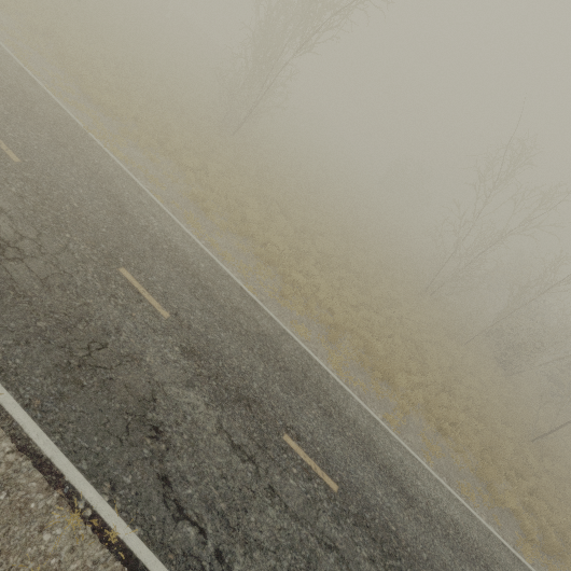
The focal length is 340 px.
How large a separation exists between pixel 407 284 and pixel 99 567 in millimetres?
23374

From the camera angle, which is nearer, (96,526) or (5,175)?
(96,526)

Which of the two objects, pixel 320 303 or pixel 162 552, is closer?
pixel 162 552

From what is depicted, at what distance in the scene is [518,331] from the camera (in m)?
24.6

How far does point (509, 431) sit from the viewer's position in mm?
17239

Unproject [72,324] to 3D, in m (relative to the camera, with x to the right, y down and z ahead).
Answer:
(-4.34, 0.80, 6.98)

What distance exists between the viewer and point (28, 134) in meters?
10.1

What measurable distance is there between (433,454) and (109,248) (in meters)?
12.5

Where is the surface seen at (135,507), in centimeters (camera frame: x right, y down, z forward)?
(-244, 361, 562)

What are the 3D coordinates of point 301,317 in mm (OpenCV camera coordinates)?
(597, 1198, 13153)

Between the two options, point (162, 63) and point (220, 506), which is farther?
point (162, 63)

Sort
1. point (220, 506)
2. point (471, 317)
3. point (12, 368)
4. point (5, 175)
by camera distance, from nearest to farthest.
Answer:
1. point (12, 368)
2. point (220, 506)
3. point (5, 175)
4. point (471, 317)

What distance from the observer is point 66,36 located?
1719 cm

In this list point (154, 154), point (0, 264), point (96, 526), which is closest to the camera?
point (96, 526)

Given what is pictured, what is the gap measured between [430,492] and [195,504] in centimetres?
769

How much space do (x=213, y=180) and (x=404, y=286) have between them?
1471 centimetres

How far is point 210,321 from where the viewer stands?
9.51m

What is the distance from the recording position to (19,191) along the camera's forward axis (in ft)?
27.6

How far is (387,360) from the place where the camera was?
15170 mm

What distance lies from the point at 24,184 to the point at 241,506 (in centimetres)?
917

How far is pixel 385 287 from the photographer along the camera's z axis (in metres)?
20.6

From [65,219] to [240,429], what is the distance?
6825 mm

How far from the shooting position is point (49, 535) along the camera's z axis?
4895 millimetres
